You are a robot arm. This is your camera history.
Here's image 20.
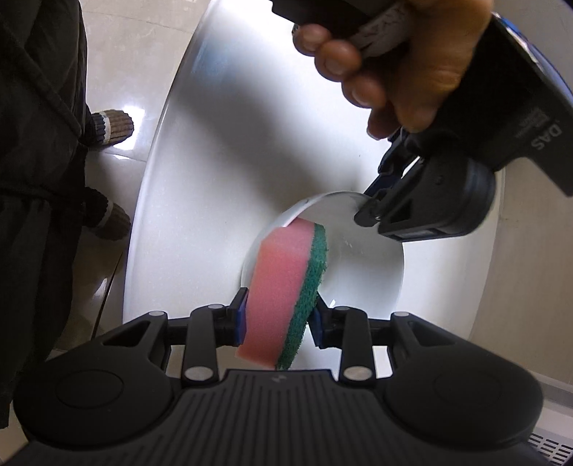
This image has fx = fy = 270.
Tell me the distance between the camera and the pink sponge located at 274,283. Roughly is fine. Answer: Roughly 114 mm.
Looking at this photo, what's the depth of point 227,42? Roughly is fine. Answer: Roughly 186 mm.
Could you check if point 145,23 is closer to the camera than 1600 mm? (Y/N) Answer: Y.
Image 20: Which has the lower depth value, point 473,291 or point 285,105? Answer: Point 285,105.
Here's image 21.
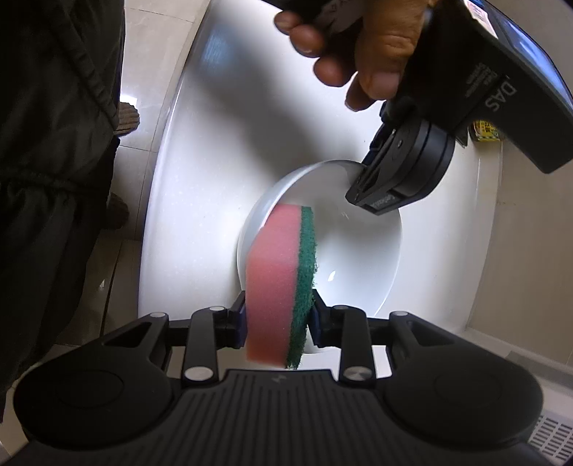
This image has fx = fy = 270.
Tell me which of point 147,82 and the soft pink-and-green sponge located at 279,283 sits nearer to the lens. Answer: The soft pink-and-green sponge located at 279,283.
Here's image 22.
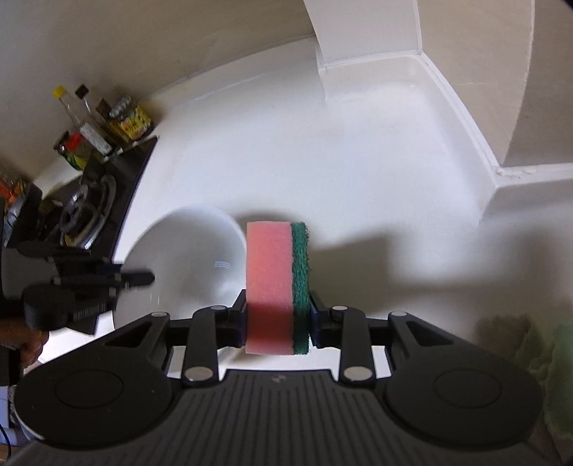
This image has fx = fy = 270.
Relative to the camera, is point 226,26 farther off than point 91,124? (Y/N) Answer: N.
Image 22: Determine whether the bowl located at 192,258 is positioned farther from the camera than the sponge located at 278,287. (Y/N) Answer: Y.
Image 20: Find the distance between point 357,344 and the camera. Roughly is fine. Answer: Roughly 71 mm.
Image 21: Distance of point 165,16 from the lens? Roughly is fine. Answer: Roughly 623 mm.
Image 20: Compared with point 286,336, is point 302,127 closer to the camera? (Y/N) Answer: N.
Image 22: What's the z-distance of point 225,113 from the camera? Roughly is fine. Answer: Roughly 455 mm.
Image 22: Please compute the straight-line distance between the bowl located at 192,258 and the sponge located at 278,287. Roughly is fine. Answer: Roughly 168 mm.
